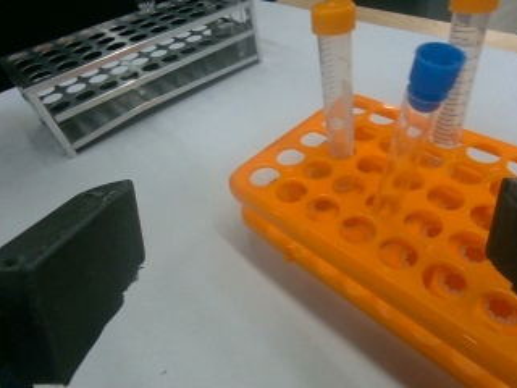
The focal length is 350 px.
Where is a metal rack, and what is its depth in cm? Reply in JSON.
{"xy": [104, 60], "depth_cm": 31.5}
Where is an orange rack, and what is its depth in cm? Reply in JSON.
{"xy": [404, 262], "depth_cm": 15.9}
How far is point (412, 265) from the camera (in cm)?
15.6
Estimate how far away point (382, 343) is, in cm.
17.9
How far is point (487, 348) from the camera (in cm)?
12.7
